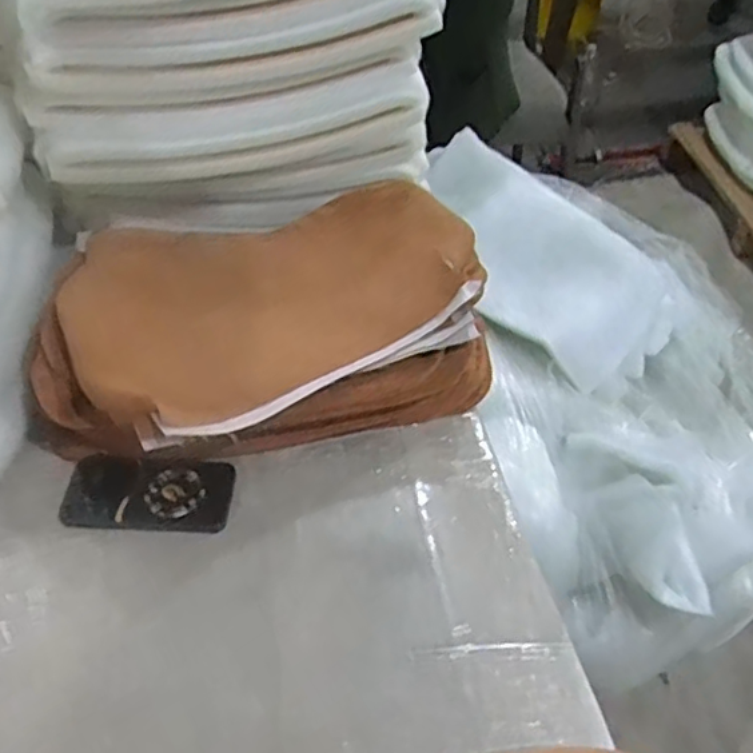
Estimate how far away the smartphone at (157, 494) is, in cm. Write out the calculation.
Edge pixels: (66, 489), (232, 498)
Real size parallel to the image plane ≈ 17.0 cm
Size in the image = √((232 − 66)² + (498 − 489)²) = 166 px
Focal length ≈ 760 px
Distance from the camera = focal length × real size ÷ size in the image = 760 × 17.0 ÷ 166 = 77.8 cm
